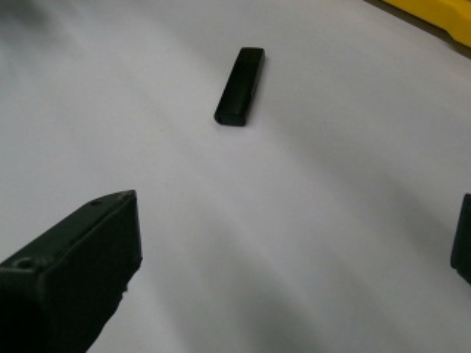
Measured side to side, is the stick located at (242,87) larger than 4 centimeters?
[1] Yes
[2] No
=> 2
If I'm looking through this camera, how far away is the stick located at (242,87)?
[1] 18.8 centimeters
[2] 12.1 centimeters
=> 1
